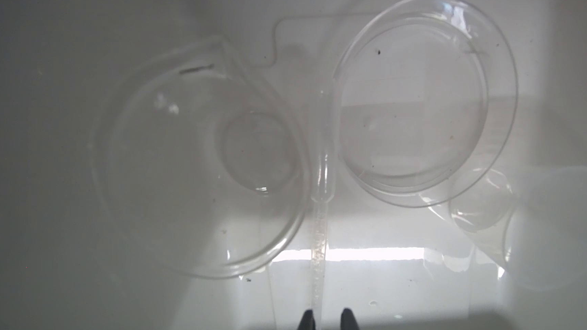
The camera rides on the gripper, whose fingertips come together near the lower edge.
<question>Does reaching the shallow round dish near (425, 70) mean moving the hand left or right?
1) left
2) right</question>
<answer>2) right</answer>
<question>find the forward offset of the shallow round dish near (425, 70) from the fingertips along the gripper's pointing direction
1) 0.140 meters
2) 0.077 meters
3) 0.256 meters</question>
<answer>2) 0.077 meters</answer>
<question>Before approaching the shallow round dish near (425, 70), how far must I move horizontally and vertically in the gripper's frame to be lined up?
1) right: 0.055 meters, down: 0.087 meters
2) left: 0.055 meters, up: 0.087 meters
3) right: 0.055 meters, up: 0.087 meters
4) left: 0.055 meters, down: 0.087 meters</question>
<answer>3) right: 0.055 meters, up: 0.087 meters</answer>
